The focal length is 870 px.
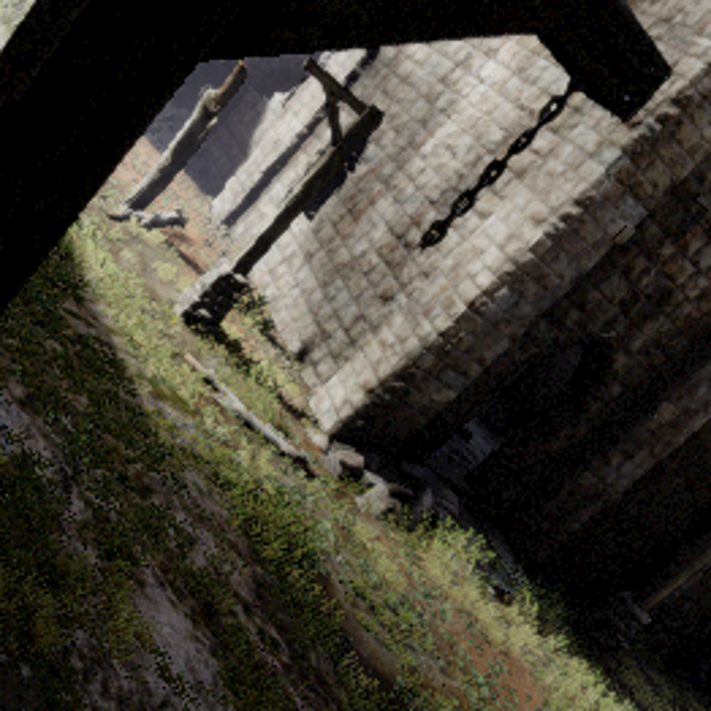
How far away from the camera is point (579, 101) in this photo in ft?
50.7

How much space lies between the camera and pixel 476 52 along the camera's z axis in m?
18.5

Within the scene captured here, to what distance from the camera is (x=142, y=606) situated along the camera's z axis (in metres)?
7.95

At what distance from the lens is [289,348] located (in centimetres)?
1817

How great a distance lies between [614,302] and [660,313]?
107 centimetres

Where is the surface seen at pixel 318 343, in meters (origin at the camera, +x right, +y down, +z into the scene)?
(-0.80, -0.27, 17.50)

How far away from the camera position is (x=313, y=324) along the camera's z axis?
1799 cm

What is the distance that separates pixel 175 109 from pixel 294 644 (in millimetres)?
22844

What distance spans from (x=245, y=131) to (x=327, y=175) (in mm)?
11838

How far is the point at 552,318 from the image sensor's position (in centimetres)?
1580

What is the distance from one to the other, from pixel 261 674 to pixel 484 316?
25.9ft

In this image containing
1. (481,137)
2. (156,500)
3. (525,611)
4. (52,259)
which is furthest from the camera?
(481,137)

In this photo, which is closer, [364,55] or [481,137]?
[481,137]

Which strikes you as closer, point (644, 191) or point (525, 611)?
point (644, 191)

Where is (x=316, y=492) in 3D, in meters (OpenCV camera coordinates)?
(-0.64, 2.02, 12.99)

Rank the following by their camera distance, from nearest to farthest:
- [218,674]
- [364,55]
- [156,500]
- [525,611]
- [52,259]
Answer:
1. [218,674]
2. [156,500]
3. [52,259]
4. [525,611]
5. [364,55]

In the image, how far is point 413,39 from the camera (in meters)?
2.19

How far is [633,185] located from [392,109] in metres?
7.32

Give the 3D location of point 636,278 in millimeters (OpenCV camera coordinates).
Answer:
(4830, -1386, 15863)

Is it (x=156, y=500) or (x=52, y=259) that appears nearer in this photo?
(x=156, y=500)

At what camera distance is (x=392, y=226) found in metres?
17.7

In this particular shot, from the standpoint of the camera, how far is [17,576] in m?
6.92

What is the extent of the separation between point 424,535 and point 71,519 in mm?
7049
